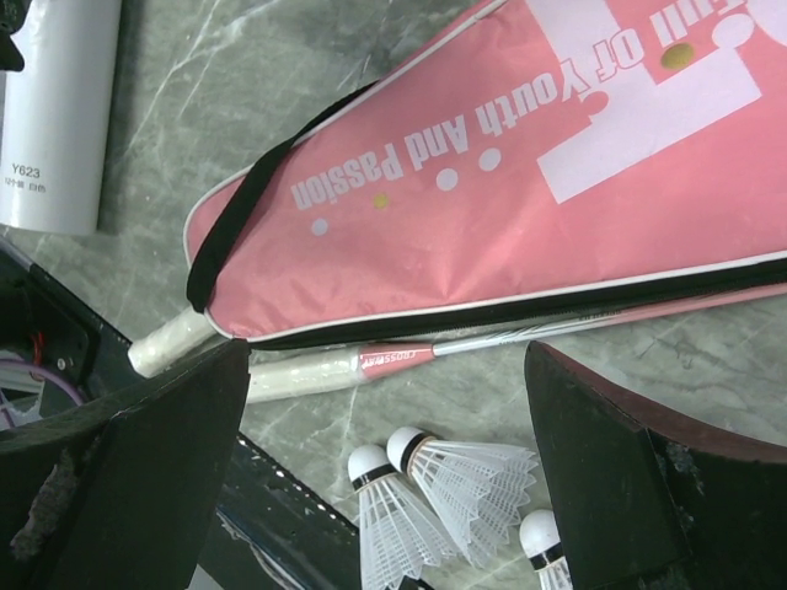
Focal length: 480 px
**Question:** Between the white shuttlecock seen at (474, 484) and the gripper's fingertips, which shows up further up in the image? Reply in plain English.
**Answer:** The gripper's fingertips are further up in the image.

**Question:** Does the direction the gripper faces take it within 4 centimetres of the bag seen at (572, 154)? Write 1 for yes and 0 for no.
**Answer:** 0

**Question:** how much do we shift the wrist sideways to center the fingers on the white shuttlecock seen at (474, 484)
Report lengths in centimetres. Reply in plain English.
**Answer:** Approximately 3.9 centimetres right.

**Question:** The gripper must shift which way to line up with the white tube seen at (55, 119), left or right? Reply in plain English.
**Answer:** Left, that's it.

